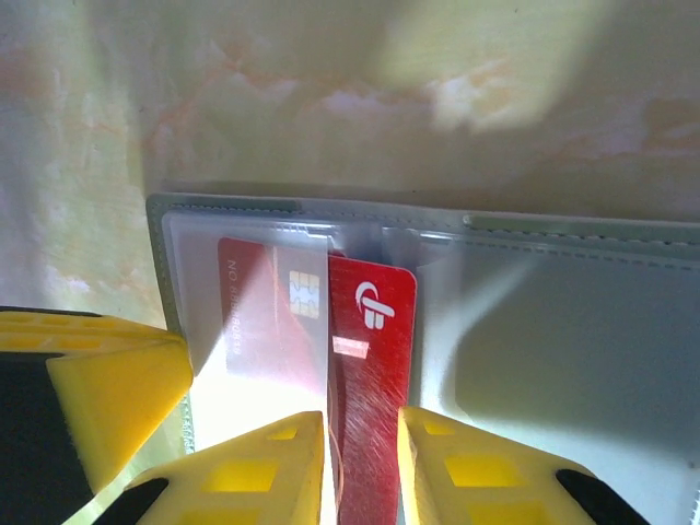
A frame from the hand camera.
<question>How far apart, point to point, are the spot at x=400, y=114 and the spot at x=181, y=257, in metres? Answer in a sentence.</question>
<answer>A straight line from the spot at x=400, y=114 to the spot at x=181, y=257 would be 0.075 metres long.</answer>
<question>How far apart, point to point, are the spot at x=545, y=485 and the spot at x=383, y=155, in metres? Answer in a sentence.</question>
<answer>A straight line from the spot at x=545, y=485 to the spot at x=383, y=155 would be 0.069 metres long.</answer>
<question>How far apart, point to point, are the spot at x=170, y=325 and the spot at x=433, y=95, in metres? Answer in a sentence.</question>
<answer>A straight line from the spot at x=170, y=325 to the spot at x=433, y=95 would be 0.114 metres long.</answer>
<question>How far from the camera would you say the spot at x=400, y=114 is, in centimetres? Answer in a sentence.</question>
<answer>Measured from the camera, the spot at x=400, y=114 is 9.1 centimetres away.</answer>
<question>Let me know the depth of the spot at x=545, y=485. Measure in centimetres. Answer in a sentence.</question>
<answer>The distance between the lens and the spot at x=545, y=485 is 6.0 centimetres.</answer>
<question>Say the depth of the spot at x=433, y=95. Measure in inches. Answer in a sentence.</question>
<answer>The z-distance from the camera to the spot at x=433, y=95 is 3.4 inches.</answer>
